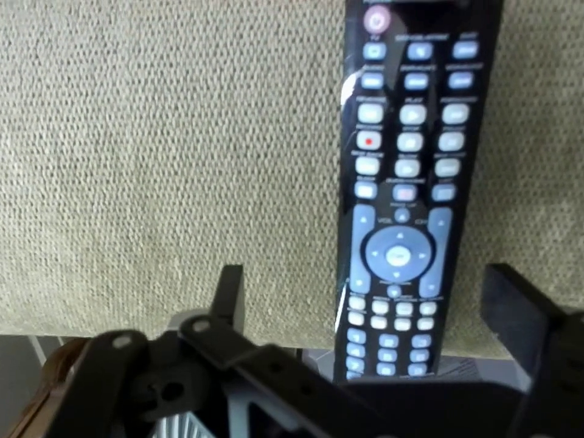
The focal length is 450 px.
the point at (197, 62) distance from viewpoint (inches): 7.5
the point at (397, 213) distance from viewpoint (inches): 6.4
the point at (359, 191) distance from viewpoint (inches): 6.3
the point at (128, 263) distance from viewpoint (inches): 8.9
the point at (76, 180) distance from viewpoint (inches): 8.3
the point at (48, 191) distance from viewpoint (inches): 8.4
